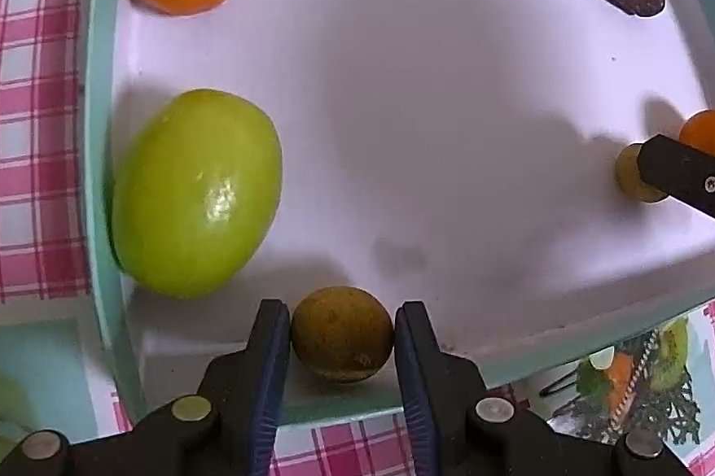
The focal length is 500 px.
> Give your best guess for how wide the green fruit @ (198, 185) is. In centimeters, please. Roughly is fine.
4
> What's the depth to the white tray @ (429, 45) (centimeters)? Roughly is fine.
17
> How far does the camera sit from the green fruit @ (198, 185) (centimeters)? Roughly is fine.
10
